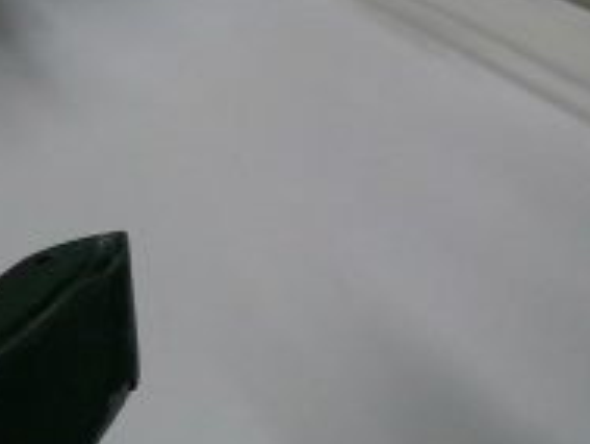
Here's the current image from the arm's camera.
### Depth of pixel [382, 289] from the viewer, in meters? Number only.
0.188

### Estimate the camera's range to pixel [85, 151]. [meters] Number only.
0.273

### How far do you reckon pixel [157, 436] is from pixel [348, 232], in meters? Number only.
0.077

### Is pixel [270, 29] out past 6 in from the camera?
yes

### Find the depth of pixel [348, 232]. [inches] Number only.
8.0

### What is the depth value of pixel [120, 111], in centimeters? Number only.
28.0

